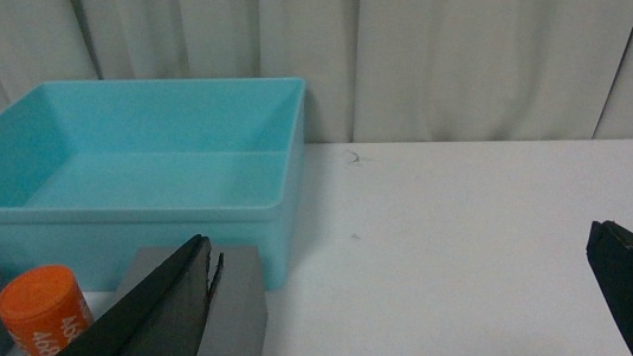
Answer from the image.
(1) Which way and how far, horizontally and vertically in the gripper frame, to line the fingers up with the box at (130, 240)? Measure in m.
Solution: left: 0.180 m / down: 0.194 m
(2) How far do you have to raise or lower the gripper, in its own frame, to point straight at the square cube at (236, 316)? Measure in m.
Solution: down: 0.178 m
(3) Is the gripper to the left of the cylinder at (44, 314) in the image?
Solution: no
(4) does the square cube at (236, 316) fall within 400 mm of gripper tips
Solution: yes
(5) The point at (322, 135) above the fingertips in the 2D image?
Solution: yes
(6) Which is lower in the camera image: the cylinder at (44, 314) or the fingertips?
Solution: the cylinder at (44, 314)
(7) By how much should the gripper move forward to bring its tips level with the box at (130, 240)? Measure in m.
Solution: 0.206 m
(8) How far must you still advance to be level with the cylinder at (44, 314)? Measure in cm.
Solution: 12.8 cm
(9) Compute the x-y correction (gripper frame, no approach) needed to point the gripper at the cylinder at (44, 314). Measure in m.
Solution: left: 0.204 m / down: 0.185 m
